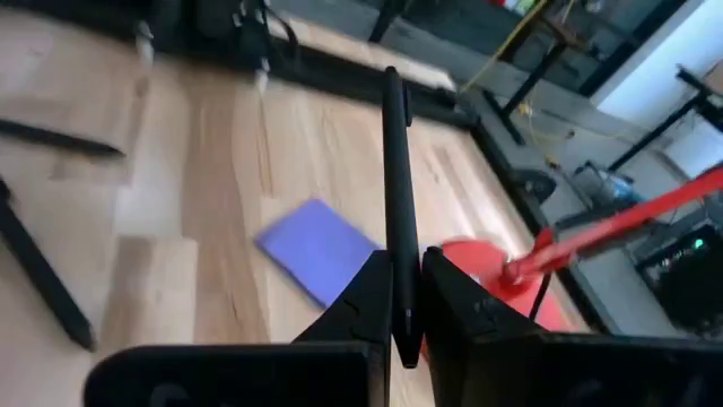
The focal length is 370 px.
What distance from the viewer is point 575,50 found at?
2.396m

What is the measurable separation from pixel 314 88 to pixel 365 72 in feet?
0.302

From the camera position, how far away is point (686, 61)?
4290mm

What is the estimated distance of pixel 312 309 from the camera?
24.8cm

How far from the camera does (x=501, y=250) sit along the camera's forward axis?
337mm

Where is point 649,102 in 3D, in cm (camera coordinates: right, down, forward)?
(356.6, -128.6, 461.2)

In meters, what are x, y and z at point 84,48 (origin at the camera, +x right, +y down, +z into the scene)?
(-0.245, -0.134, 0.311)

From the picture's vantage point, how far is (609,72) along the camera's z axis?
15.774 feet

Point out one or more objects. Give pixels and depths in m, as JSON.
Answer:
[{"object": "thin dark pen", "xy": [392, 182], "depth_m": 0.121}]

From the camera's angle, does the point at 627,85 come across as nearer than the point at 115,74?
No

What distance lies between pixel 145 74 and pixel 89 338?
0.791 feet

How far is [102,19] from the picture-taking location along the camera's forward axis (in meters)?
0.325

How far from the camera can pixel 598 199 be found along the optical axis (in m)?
2.875

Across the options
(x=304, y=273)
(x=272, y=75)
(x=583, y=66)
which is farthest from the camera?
(x=583, y=66)

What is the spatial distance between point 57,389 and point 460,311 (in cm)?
19.7

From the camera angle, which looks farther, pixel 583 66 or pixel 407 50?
pixel 583 66

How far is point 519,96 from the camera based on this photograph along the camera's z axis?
3.110m

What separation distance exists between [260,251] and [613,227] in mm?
255
